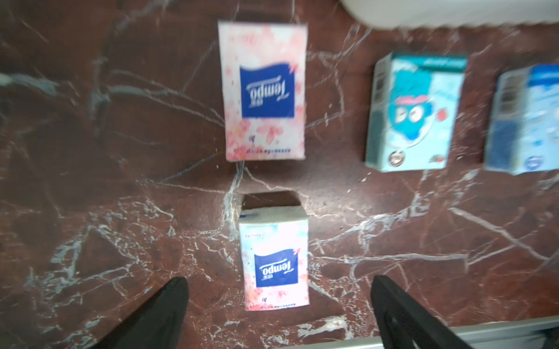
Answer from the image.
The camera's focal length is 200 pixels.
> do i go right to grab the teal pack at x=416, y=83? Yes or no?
Yes.
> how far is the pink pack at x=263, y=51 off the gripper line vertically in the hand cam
The TCP, moving up or down in the tool frame to center on the pink pack at x=263, y=51, needs to go 96mm up.
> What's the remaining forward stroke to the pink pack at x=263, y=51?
To be level with the pink pack at x=263, y=51, the gripper must still advance 68mm.
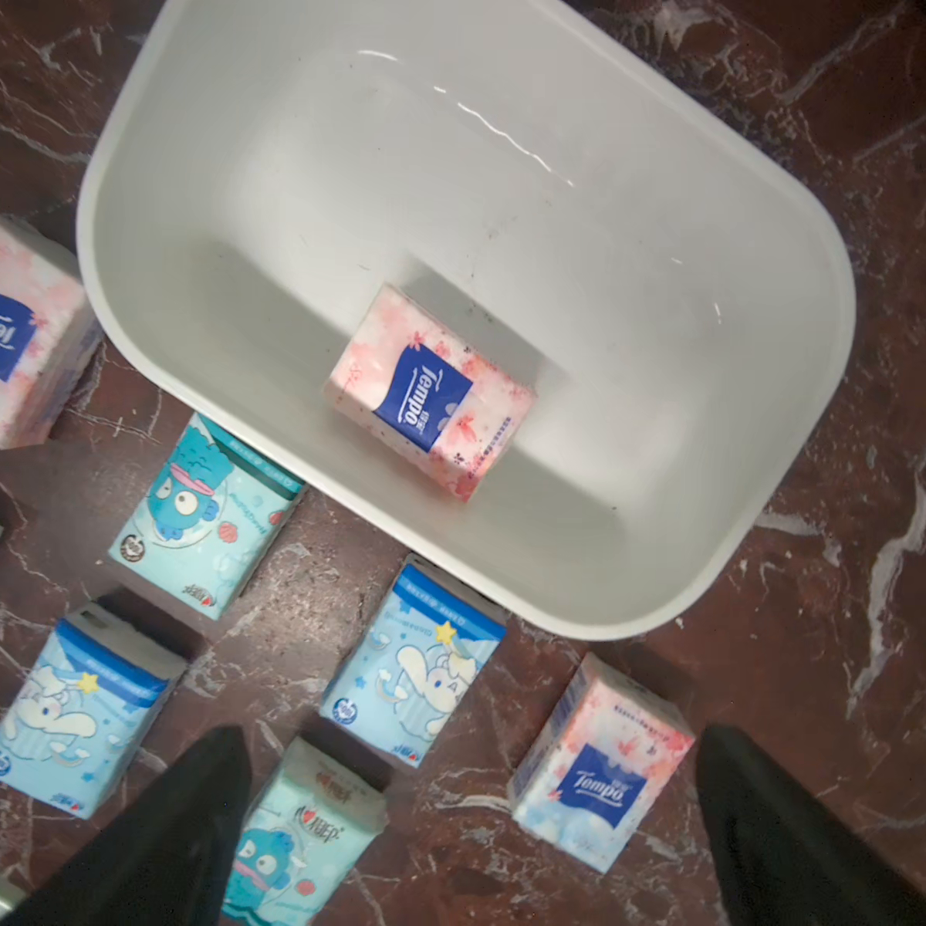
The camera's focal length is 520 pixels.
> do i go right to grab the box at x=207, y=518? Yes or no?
No.
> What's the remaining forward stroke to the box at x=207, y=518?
To be level with the box at x=207, y=518, the gripper must still advance 119mm.
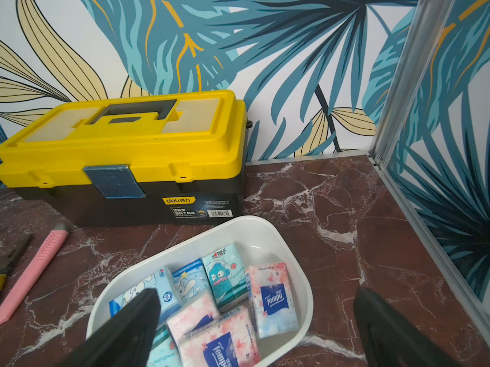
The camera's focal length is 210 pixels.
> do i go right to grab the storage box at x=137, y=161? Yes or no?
No.
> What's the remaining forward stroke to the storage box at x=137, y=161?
To be level with the storage box at x=137, y=161, the gripper must still advance 196mm.
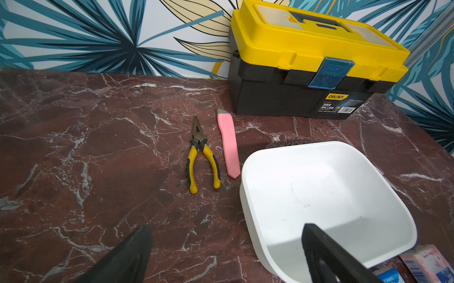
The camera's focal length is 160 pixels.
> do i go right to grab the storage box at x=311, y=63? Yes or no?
Yes.
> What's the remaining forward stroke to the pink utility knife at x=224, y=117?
To be level with the pink utility knife, the gripper must still advance 276mm.
